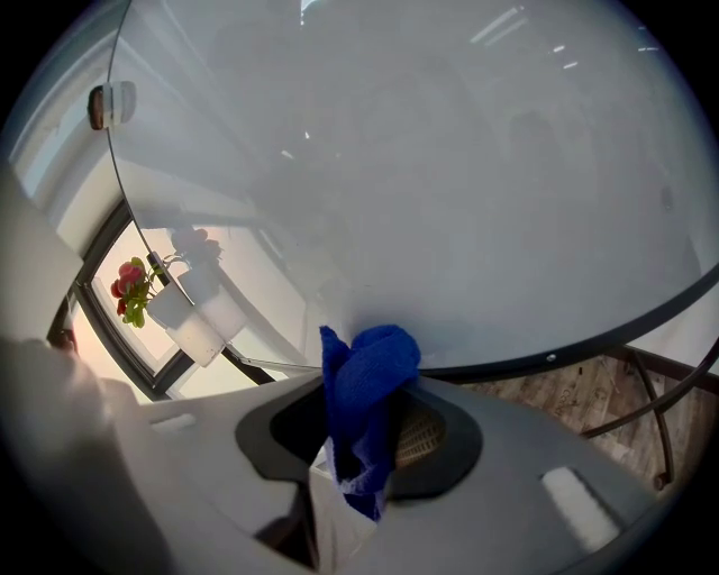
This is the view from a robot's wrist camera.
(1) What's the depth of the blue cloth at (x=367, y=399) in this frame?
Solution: about 7.5 cm
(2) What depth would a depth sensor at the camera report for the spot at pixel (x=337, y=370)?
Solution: about 9.3 cm
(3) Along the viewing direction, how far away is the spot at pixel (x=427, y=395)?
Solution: about 6.8 cm
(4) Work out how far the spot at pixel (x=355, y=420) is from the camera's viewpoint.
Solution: about 7.8 cm
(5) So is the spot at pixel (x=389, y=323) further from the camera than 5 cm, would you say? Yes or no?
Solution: yes
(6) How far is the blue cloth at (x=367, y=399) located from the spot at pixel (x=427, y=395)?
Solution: about 2.9 cm
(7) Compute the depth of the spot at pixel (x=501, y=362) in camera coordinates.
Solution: about 7.5 cm
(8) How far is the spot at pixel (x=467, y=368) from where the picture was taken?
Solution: about 9.1 cm
